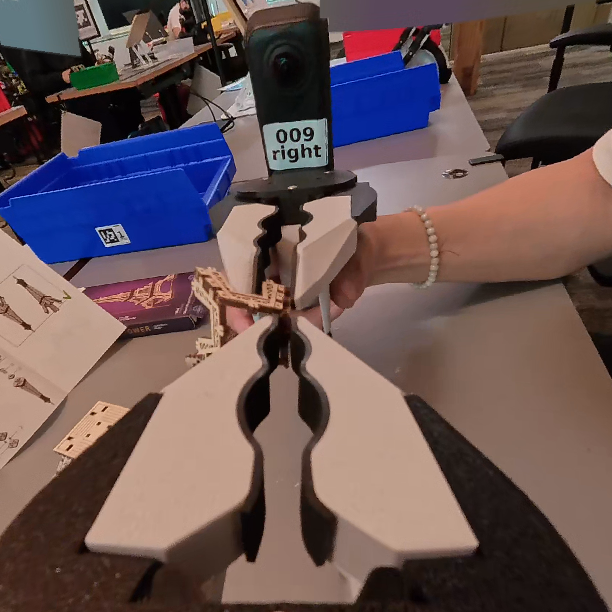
How far does the point at <65, 398> lie from the point of view of this shot? (Unit: cm) Leave out the unit.
=> 35.2
how far apart the point at <555, 502> and the point at <48, 73>
(Unit: cm) Leave out the unit.
=> 401.8
Figure out whether the point at <398, 565> or the point at <57, 454> is nearer the camera.
=> point at <398, 565>
How far back from the lens is the point at <256, 236>? (Unit: cm) Leave out the unit.
=> 19.1
i need the depth for the point at <48, 73>
(Unit: cm) Leave out the unit.
=> 316.1
Estimate the true distance between the point at <398, 565> and the point at <548, 581>. (Unit: cm) Leave out the unit.
=> 2.2
